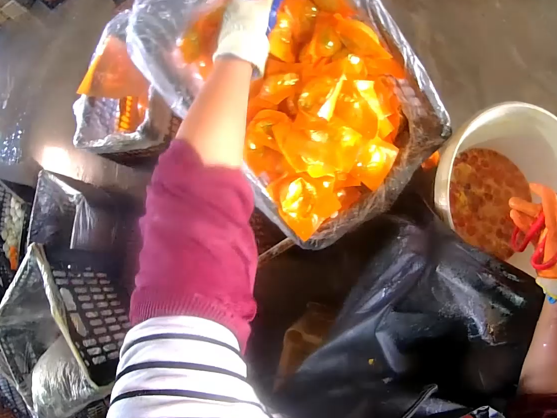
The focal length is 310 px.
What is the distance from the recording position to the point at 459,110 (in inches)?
30.20

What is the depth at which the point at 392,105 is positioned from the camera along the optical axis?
466 millimetres

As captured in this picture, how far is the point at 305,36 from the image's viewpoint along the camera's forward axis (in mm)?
430

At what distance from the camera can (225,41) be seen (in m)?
0.31

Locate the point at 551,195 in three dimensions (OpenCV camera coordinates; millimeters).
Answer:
(349, -4, 284)

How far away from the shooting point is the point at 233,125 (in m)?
0.31

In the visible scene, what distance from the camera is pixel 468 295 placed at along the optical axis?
0.31 m

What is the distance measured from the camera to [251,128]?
1.413 feet

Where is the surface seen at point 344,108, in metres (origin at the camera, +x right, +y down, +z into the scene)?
(0.092, -0.142, 0.413)

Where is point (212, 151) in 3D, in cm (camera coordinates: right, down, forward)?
(-6.7, -5.6, 30.1)

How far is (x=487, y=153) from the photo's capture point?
58.0 centimetres

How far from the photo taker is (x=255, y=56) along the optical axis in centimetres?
31.8
